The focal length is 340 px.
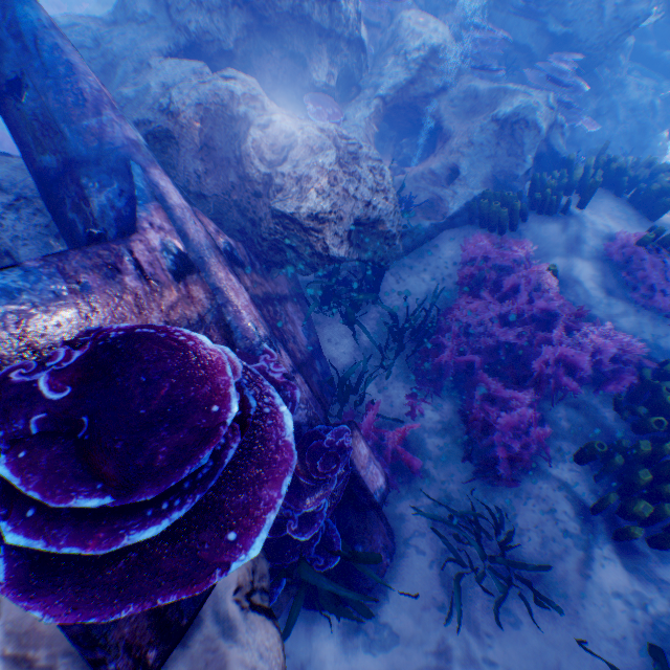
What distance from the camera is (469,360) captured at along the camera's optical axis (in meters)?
5.38

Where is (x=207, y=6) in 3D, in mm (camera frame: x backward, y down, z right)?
(-5500, -5388, -2088)

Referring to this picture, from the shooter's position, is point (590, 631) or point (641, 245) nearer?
point (590, 631)

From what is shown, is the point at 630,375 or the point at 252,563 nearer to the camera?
the point at 252,563

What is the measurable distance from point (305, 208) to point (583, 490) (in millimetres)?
4852

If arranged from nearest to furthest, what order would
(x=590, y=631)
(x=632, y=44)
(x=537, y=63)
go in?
(x=590, y=631), (x=537, y=63), (x=632, y=44)

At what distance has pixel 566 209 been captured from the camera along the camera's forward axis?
6.38 meters

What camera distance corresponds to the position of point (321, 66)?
634 cm

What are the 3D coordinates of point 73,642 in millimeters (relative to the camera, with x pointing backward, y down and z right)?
(-1829, 1678, -1426)

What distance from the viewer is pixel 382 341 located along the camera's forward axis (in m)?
6.14

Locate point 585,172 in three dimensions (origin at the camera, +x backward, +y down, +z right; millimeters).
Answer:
(-6934, -3369, 5189)

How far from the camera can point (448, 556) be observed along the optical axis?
410cm

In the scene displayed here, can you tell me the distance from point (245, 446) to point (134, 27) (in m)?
7.78

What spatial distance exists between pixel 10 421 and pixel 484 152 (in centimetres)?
789

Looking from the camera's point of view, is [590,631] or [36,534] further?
[590,631]

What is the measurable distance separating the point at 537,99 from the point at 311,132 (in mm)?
5383

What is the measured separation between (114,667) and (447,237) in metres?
7.19

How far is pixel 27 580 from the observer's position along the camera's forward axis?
1.69 m

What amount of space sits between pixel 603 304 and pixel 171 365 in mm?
6662

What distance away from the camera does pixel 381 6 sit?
25.6 ft

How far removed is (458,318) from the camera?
220 inches

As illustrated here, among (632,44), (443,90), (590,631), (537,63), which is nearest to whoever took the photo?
(590,631)

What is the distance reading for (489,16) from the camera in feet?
28.1
